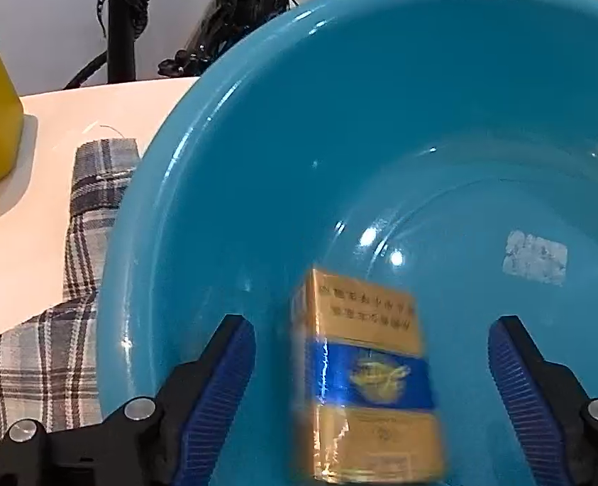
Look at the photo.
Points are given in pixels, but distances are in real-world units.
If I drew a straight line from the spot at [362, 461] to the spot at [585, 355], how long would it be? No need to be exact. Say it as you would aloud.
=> Thirteen centimetres.
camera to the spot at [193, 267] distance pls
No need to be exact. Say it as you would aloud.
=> Thirteen centimetres.
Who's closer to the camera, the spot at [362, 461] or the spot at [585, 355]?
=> The spot at [362, 461].
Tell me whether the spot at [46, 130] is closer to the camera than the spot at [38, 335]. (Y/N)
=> N.
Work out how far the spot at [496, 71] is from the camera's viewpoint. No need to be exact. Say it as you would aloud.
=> Twenty-one centimetres.
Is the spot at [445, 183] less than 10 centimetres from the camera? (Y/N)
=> N.
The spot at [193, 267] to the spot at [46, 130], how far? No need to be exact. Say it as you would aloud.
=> Twenty-five centimetres.
